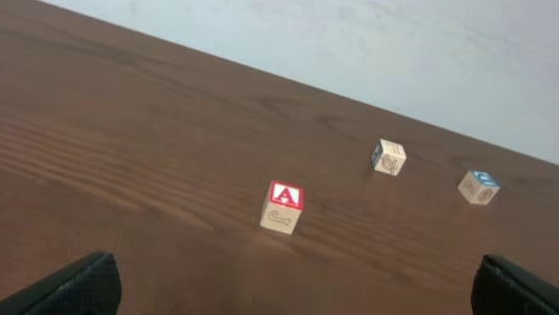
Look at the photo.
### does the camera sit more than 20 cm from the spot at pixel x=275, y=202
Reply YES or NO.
YES.

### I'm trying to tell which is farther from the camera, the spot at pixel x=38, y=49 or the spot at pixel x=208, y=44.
The spot at pixel x=208, y=44.

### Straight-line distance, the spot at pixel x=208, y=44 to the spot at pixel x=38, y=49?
23.9 cm.

